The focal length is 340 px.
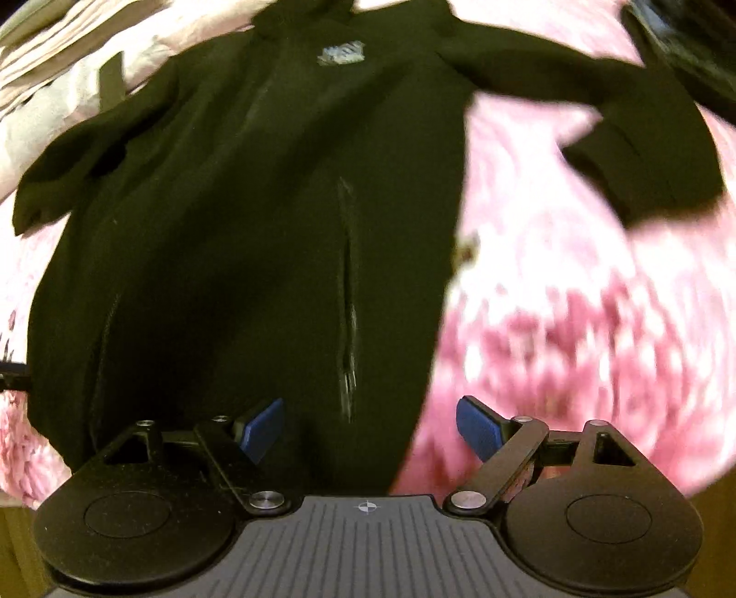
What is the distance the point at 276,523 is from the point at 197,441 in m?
0.041

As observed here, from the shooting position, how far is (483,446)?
10.1 cm

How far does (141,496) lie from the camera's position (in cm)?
4.9

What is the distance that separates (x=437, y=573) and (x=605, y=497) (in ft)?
0.130

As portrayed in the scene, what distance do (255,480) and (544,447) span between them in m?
0.077

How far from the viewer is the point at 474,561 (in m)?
0.040

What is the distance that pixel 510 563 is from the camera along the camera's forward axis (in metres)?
0.039

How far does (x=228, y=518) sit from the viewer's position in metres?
0.049

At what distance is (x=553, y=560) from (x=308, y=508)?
4.5 cm

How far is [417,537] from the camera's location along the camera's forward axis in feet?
0.154

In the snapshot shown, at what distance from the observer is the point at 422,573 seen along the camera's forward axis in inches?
1.53

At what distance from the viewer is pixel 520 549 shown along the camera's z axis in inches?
1.60

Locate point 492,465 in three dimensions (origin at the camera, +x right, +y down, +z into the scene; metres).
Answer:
(0.030, 0.034, 0.069)

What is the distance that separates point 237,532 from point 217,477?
0.067 ft

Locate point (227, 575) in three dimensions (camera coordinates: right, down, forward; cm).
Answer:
(-2.0, 3.8, 3.6)

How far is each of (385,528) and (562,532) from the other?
3.2 centimetres

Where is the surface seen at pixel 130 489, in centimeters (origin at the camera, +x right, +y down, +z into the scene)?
(-4.8, 3.5, 5.0)

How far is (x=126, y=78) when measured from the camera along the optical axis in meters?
0.403
